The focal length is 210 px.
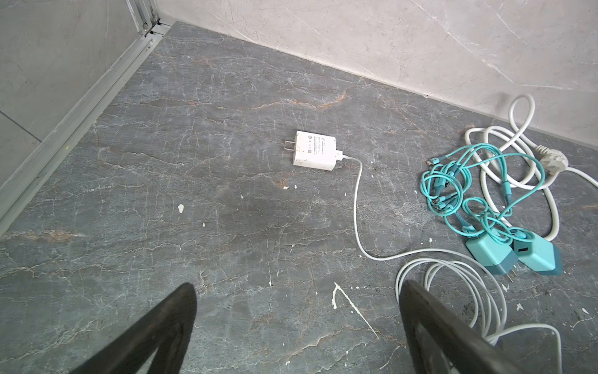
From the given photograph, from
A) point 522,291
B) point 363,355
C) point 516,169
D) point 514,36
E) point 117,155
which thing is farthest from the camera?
point 516,169

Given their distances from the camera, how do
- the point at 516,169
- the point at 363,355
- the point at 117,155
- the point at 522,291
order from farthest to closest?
the point at 516,169
the point at 522,291
the point at 117,155
the point at 363,355

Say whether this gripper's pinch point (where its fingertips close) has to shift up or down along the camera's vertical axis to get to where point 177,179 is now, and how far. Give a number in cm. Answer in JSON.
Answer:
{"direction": "up", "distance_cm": 4.7}

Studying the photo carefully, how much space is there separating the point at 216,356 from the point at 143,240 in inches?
5.29

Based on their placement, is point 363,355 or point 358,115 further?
point 358,115

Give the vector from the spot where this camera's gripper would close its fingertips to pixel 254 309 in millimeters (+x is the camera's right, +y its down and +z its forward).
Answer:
(-46, 80, 125)

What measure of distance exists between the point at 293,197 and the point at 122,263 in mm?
196

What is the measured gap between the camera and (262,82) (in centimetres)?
36.8

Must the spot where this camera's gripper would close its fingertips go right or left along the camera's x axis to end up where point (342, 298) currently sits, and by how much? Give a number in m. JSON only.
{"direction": "right", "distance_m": 0.050}

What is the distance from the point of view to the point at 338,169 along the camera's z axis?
317 millimetres

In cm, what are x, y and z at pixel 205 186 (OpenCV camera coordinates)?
(-12.1, 1.2, 26.7)

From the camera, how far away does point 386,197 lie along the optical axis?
0.312 metres

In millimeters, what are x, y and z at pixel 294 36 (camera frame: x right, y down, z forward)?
(-11, -262, 419)

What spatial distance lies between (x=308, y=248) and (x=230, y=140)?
180mm

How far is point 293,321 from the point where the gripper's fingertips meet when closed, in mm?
157

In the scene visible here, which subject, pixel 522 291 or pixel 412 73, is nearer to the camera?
pixel 522 291

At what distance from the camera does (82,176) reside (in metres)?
0.245

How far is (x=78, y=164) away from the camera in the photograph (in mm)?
250

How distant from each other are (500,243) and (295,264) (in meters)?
0.276

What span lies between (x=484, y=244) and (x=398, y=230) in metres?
0.110

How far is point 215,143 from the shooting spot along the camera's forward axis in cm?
29.8

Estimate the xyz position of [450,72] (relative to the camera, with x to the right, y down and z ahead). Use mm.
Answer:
(310, -200, 428)

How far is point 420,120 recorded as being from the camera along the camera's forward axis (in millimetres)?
403

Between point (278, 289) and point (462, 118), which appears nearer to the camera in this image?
point (278, 289)

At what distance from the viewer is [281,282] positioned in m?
0.235

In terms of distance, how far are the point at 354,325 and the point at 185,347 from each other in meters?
0.197

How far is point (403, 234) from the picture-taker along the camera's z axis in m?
0.291
